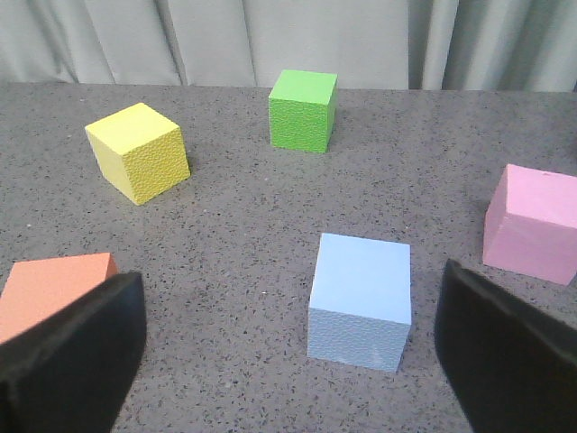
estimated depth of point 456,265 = 3.9 in
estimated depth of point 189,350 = 12.1 in
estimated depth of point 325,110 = 17.1 in
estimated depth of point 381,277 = 10.9 in
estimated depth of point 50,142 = 19.3 in
